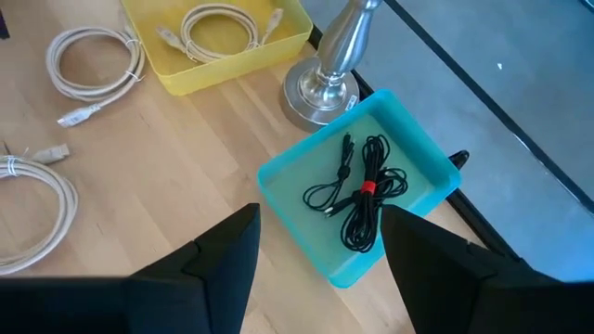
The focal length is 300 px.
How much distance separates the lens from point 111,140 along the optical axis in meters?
0.433

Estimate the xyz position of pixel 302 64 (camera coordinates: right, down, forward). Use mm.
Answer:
(10, -164, 487)

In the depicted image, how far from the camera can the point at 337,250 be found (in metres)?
0.441

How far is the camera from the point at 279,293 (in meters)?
0.409

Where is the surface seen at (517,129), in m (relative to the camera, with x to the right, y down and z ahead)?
(1.253, -0.207, 1.691)

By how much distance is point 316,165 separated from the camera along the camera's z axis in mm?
474

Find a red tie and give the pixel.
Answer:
(364,189)

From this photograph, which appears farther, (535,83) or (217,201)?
(535,83)

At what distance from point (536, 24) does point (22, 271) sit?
2772mm

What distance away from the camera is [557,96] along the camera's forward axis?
1.831m

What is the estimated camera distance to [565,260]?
148.6 cm

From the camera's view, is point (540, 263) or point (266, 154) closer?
point (266, 154)

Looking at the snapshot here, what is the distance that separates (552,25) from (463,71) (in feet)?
2.990

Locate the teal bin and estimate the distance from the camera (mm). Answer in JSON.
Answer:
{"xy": [279, 181], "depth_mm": 458}

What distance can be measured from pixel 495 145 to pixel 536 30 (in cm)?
102.0

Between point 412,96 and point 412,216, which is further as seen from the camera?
point 412,96

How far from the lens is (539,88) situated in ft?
5.994

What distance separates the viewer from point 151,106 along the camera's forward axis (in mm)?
460

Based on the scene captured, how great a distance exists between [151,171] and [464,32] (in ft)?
6.817
